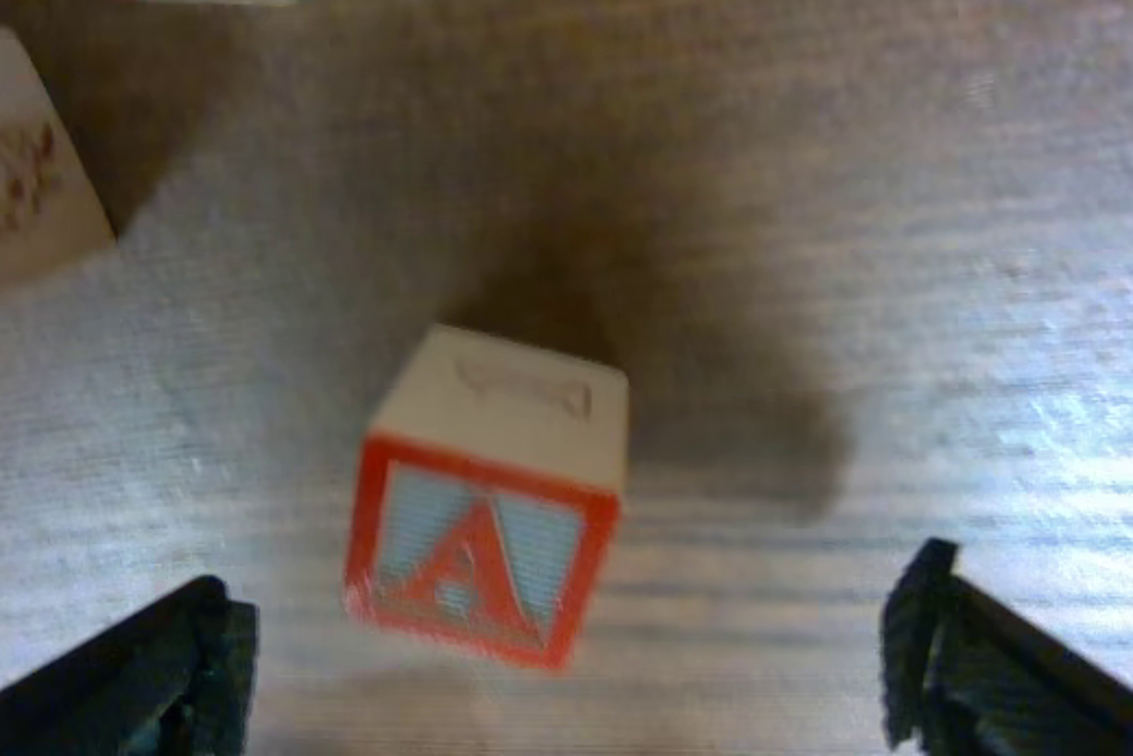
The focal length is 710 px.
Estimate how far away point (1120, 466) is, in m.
0.102
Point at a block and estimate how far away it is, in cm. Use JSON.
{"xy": [492, 459], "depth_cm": 7.8}
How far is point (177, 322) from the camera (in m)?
0.113
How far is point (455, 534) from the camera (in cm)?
8.2
